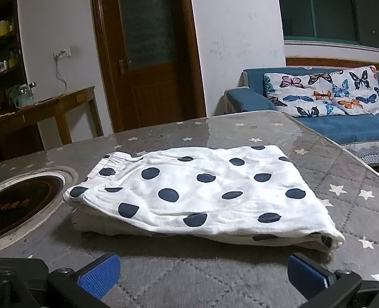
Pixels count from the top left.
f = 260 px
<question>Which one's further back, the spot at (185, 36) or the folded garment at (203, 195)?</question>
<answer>spot at (185, 36)</answer>
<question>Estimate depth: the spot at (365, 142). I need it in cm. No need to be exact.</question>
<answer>145</answer>
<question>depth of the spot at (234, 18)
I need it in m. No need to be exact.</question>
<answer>2.03</answer>
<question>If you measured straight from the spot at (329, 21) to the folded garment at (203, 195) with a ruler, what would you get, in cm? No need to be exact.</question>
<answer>331</answer>
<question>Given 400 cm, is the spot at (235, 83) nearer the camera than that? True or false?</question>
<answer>true</answer>
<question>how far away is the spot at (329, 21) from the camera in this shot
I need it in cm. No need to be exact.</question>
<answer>254</answer>
